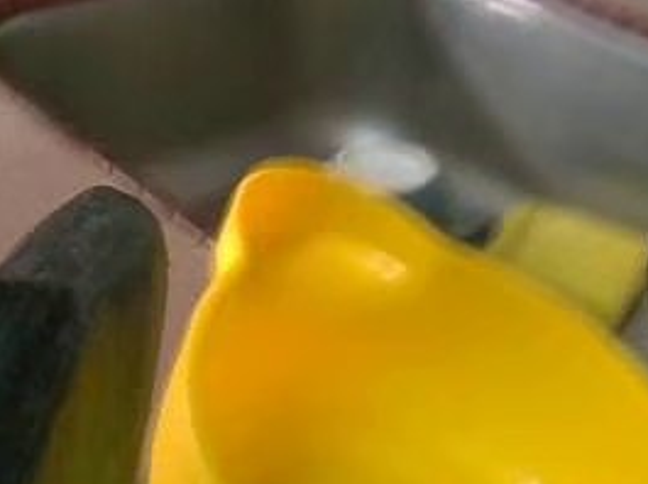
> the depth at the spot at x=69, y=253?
~3.4 inches
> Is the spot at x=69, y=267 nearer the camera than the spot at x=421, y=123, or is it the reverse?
the spot at x=69, y=267
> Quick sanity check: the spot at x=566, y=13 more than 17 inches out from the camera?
yes
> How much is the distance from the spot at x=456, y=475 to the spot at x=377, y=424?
~0.8 inches
